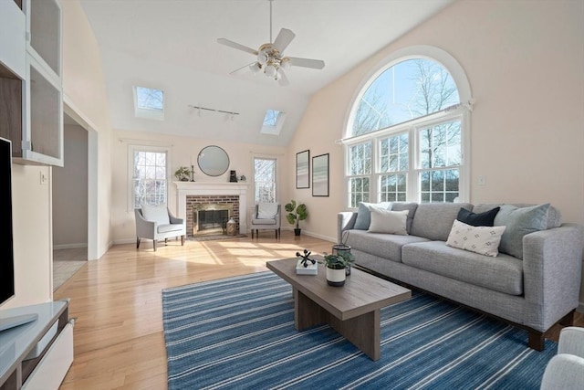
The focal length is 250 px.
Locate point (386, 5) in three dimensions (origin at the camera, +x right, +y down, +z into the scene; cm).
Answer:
(114, -227, 300)

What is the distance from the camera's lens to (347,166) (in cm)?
488

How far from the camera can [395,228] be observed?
3111 mm

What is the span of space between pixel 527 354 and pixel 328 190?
399 cm

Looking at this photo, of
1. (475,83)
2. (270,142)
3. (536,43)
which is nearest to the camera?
(536,43)

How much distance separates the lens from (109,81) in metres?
4.43

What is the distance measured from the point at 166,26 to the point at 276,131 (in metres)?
3.46

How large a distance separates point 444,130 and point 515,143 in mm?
828

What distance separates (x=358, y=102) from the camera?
459 cm

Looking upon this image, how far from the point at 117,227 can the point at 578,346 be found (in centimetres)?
623

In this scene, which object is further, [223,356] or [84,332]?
[84,332]

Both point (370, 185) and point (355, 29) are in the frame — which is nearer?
point (355, 29)

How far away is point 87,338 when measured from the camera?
1.80 m

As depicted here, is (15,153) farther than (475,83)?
No

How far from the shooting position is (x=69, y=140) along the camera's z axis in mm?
4676

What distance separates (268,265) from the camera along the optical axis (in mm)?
2285

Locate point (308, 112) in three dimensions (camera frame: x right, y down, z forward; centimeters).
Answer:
(41, -199, 603)

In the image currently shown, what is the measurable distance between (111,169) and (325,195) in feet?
14.5

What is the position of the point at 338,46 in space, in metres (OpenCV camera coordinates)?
(0.71, -2.28, 3.82)

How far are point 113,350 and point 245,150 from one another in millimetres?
5218

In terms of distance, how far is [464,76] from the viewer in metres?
2.98

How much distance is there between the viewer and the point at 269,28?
3344 millimetres

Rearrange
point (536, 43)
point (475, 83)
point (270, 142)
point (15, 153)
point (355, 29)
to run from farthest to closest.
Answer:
1. point (270, 142)
2. point (355, 29)
3. point (475, 83)
4. point (536, 43)
5. point (15, 153)
